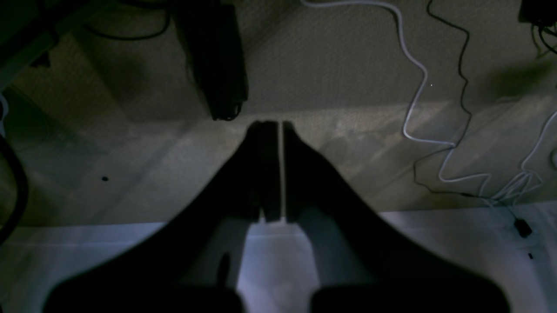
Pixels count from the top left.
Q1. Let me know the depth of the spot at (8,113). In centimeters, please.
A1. About 65.9 cm.

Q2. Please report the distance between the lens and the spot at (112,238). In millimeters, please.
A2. About 1113 mm.

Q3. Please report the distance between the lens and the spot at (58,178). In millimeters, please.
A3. About 873 mm.

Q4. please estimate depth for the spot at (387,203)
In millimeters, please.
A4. About 1104 mm.

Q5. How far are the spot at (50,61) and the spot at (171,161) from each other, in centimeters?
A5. About 40.4 cm.

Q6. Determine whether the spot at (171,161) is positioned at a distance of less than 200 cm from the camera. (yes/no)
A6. Yes.

